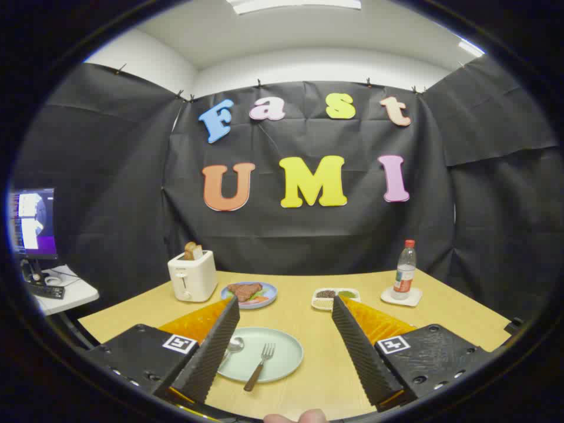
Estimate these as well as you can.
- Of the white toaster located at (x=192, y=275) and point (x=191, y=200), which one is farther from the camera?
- Point (x=191, y=200)
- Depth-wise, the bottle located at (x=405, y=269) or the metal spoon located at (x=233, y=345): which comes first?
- The metal spoon
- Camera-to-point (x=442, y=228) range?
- 775 millimetres
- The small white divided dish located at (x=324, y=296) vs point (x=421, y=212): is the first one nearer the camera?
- Yes
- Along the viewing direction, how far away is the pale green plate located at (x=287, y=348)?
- 293 millimetres
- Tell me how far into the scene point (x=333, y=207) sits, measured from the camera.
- 957 millimetres
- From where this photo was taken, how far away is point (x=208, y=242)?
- 1016 millimetres
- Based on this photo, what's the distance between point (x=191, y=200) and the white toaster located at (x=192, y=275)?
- 648 millimetres
